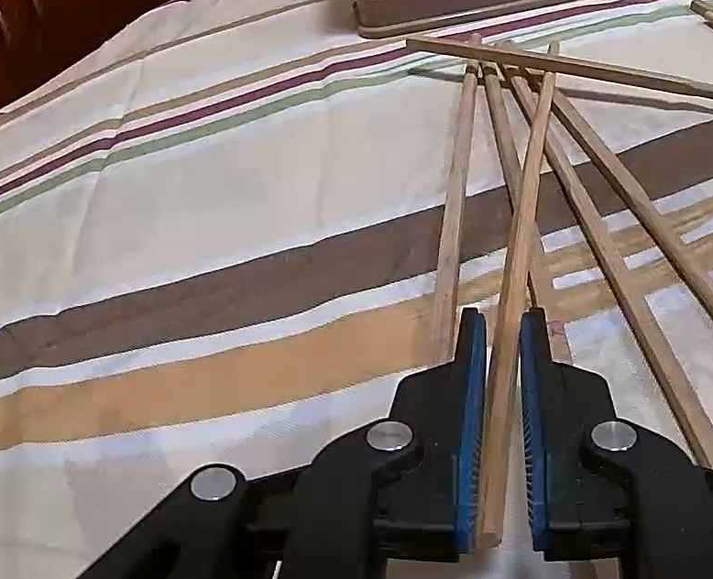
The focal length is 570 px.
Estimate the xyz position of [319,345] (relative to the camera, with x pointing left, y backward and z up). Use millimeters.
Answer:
(12, -179, -18)

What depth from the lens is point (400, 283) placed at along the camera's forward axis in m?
0.185

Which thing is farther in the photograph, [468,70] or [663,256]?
[468,70]

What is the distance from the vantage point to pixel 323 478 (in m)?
0.076

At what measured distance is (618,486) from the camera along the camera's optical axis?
7.0 cm

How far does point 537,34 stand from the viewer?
0.266m

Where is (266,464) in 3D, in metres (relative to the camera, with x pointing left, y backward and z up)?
(0.028, -0.158, -0.050)

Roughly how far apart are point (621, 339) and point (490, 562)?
0.242 ft

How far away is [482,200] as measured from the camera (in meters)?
0.200

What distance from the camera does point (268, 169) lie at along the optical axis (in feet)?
0.800

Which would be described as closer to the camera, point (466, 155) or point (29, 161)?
point (466, 155)

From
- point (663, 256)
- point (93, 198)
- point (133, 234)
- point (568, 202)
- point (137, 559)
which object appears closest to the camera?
point (137, 559)

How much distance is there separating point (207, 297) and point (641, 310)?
147mm

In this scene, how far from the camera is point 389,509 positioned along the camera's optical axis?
0.073 m

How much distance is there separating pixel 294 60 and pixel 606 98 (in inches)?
7.00

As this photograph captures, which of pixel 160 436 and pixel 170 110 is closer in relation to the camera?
pixel 160 436

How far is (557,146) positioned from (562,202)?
0.031 metres

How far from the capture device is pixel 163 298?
0.210 meters

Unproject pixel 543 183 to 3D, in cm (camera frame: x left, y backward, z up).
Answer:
(-6.8, -19.6, 3.8)

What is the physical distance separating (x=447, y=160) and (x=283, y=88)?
0.118 metres

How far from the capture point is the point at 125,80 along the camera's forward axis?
0.357 m

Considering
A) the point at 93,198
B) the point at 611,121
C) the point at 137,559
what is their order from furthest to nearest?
the point at 93,198, the point at 611,121, the point at 137,559

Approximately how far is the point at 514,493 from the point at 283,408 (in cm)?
7.1
